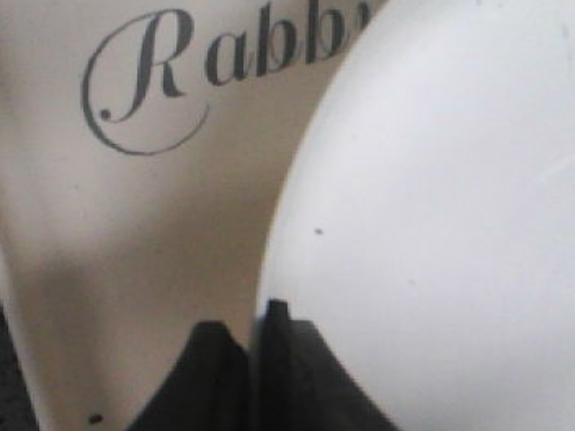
The depth of the surface at <124, 203> is 17 cm.
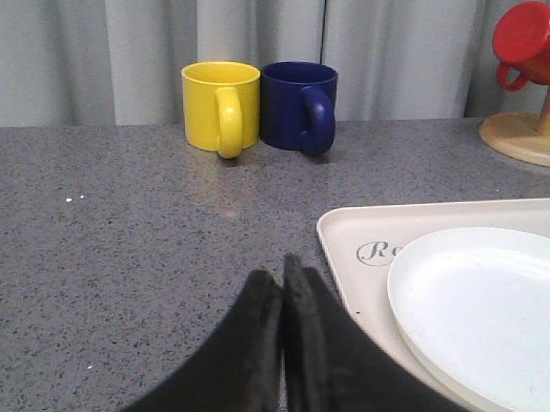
The depth of the surface at <548, 293> is 38 cm.
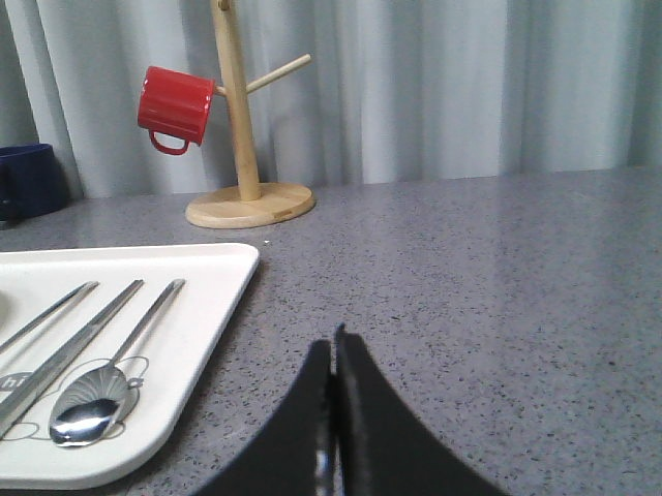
The depth of the surface at <544, 129> is 65 cm.
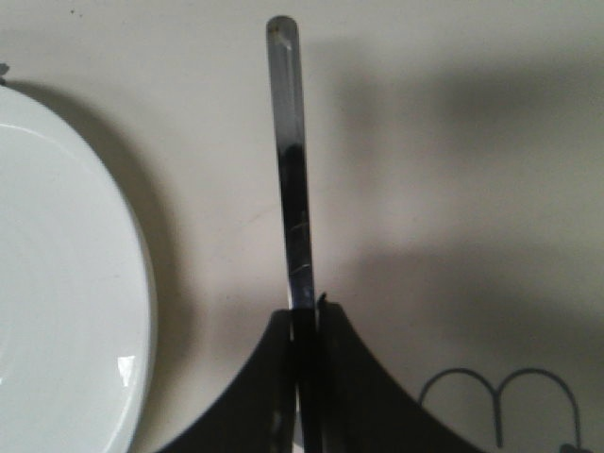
The depth of the surface at <168, 416> is 17 cm.
